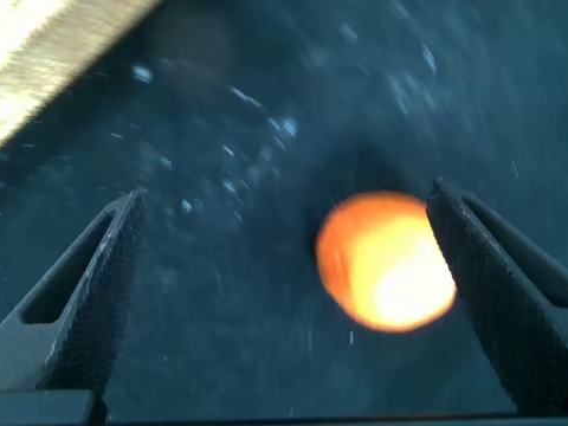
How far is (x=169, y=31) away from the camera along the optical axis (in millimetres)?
206

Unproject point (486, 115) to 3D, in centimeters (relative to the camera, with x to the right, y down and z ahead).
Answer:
(12.9, -6.2, 25.3)

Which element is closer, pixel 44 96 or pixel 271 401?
pixel 44 96

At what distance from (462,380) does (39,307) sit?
28.4cm

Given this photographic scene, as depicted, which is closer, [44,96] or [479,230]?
[479,230]

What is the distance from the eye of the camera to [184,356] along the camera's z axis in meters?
0.234

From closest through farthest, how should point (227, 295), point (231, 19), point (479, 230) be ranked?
point (479, 230) < point (231, 19) < point (227, 295)

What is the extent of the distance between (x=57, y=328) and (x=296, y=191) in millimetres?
174

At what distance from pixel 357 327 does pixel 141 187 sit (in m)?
0.164

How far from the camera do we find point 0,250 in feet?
0.667

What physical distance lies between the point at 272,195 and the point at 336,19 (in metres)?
0.110

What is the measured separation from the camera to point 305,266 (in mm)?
242

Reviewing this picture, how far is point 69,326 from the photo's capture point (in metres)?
0.071

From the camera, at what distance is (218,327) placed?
23.6cm

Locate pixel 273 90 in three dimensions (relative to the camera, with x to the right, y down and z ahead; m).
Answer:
(-0.006, -0.071, 0.222)

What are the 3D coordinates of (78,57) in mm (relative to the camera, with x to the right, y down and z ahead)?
(-105, -80, 187)

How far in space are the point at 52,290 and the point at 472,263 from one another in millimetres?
100

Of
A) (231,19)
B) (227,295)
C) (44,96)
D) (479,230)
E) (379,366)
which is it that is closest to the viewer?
(479,230)

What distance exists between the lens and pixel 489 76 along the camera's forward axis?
250 millimetres

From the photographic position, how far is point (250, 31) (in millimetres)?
215

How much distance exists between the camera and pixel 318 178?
235mm

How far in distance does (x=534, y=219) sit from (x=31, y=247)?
1.046 ft
